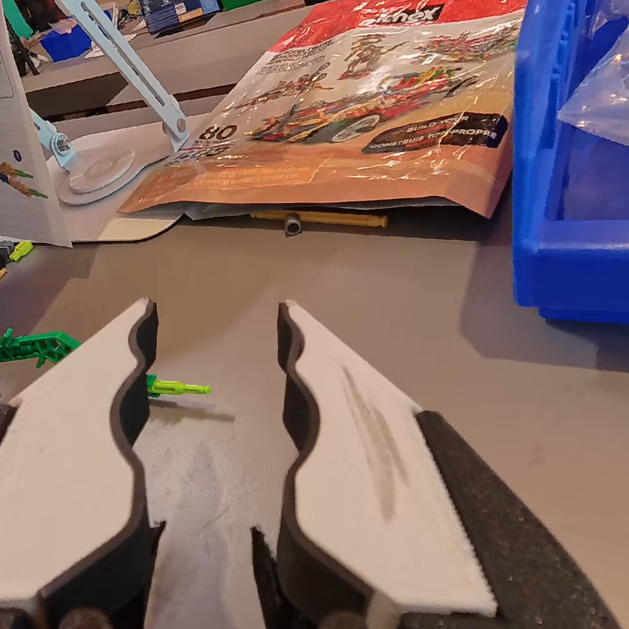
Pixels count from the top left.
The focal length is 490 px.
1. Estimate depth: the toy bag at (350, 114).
Maybe 35.8 cm.
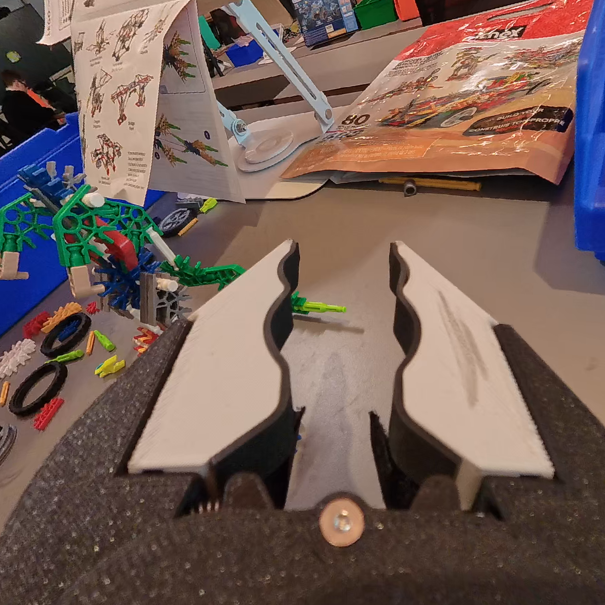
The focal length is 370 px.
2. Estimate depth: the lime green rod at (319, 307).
Maybe 22.3 cm.
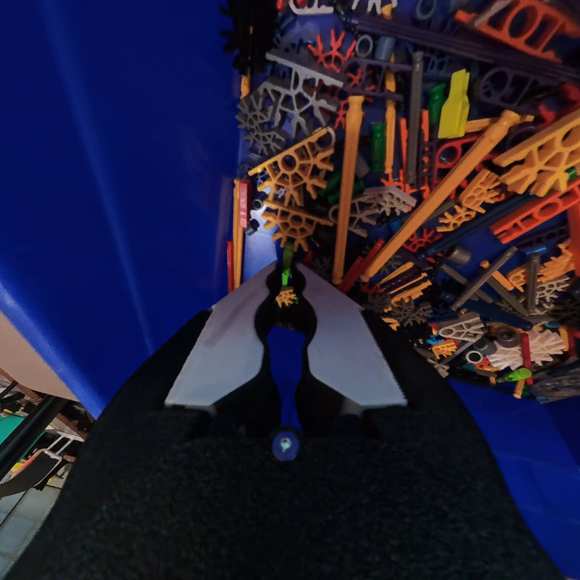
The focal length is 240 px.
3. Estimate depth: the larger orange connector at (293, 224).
Maybe 12.5 cm.
